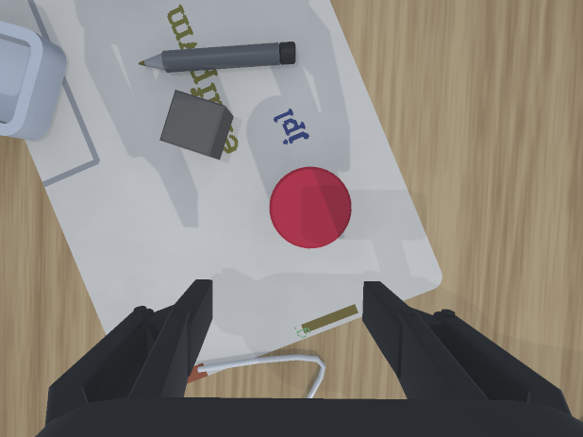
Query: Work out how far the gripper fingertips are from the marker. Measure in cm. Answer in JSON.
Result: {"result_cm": 14.1}
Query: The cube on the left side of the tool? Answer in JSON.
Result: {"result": true}
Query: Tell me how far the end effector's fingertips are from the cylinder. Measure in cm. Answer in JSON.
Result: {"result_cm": 5.0}
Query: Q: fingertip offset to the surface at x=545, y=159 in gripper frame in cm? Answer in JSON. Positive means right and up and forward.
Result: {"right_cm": 15.7, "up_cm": 7.4, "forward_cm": 2.9}
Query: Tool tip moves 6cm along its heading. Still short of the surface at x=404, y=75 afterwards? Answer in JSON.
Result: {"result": false}
